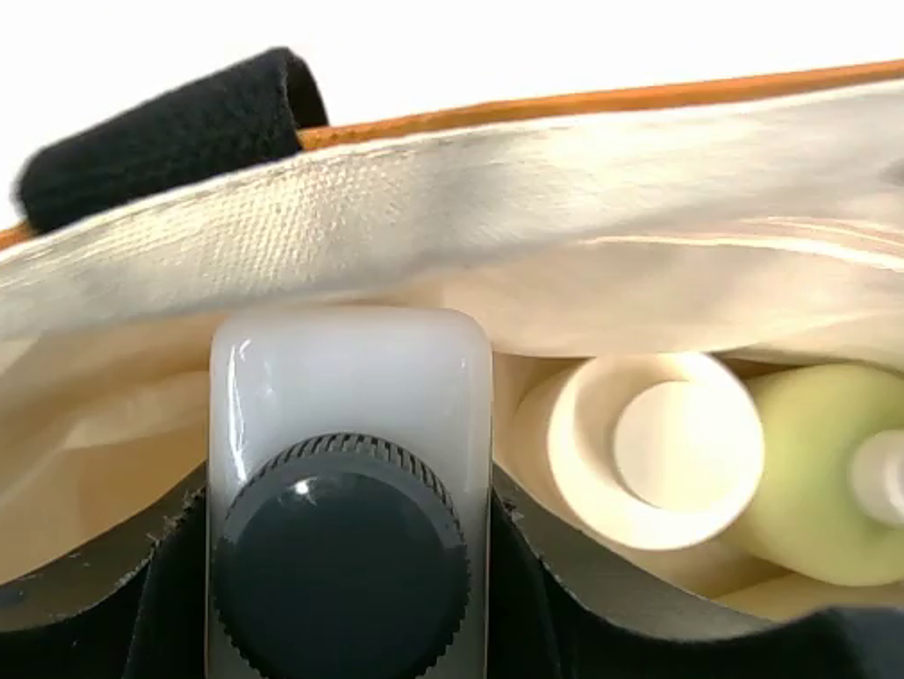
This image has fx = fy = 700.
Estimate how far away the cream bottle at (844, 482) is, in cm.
23.3
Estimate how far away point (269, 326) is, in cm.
11.4
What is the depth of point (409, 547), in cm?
9.3
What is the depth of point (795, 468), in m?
0.22
